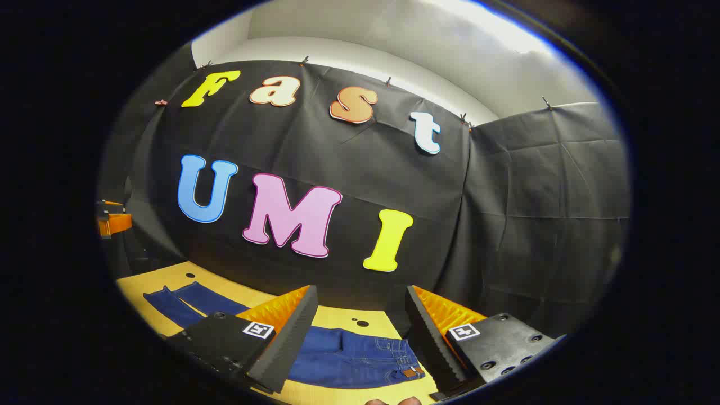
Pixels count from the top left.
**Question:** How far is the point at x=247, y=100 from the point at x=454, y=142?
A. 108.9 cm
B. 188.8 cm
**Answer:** A

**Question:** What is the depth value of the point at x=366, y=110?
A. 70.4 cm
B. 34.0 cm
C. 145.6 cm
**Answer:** A

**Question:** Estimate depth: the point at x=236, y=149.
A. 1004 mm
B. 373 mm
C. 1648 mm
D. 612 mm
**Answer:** D

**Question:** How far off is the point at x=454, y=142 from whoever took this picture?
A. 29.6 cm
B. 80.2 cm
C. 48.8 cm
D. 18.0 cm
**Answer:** B

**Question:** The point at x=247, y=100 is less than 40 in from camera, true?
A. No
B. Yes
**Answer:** B

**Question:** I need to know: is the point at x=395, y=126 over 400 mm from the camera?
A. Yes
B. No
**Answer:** A

